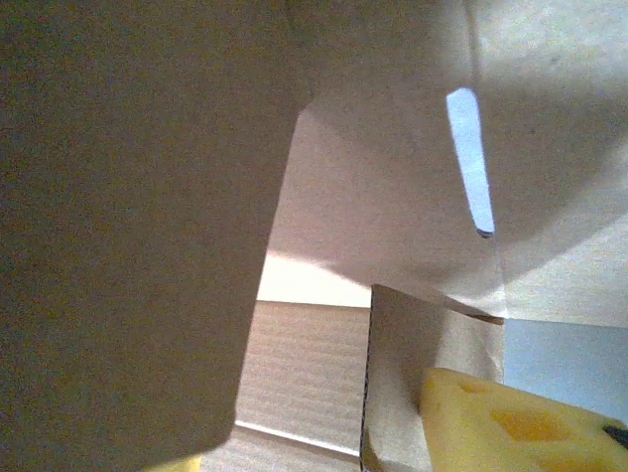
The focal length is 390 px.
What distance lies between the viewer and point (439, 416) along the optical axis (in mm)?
82

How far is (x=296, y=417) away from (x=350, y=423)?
0.070 ft

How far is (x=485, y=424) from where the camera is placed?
2.55 inches

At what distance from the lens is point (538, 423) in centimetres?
7.0

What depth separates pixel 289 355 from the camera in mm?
150

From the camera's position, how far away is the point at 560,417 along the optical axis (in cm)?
6.7

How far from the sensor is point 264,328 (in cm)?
16.0

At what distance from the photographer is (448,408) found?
0.253 feet

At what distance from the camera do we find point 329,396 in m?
0.14

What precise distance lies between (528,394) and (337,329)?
78 mm

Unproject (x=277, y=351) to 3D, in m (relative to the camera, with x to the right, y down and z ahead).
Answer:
(-0.014, 0.045, 0.153)

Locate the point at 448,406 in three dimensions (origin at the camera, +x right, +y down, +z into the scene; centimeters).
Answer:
(2.7, 3.4, 7.7)

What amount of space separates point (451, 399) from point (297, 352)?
82 mm

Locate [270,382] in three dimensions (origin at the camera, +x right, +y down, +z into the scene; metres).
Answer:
(-0.017, 0.056, 0.149)

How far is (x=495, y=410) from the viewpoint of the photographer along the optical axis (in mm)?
69
